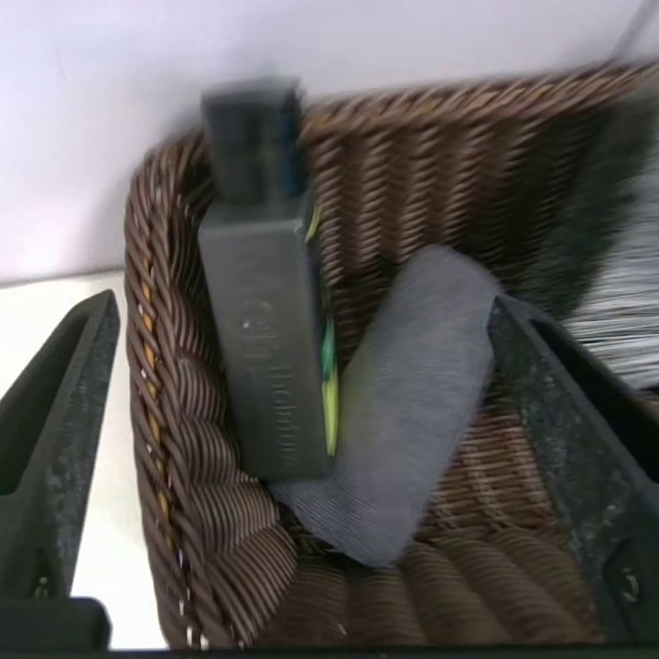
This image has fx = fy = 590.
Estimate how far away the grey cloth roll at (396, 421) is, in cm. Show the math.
Real size ≈ 12.8 cm
Edges: (324, 540), (487, 272)
Size in pixels = √((487 - 324)² + (540 - 272)²) = 314 px
Distance from the camera = focal length × real size / size in pixels = 590 × 12.8 / 314 = 24.1 cm
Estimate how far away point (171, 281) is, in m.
0.208
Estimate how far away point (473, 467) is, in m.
0.270
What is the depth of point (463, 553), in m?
0.239
